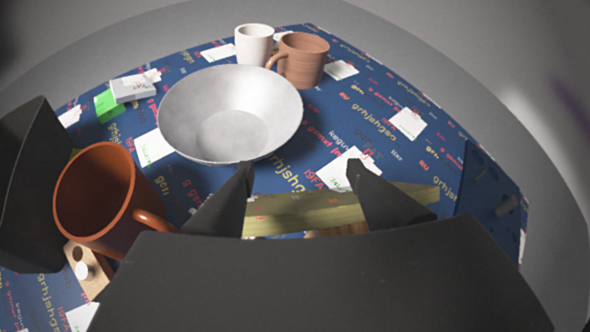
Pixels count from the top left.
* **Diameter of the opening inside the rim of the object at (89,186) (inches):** 3
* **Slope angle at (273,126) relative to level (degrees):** 53
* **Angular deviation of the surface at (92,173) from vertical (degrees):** 1
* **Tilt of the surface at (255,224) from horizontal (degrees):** 35
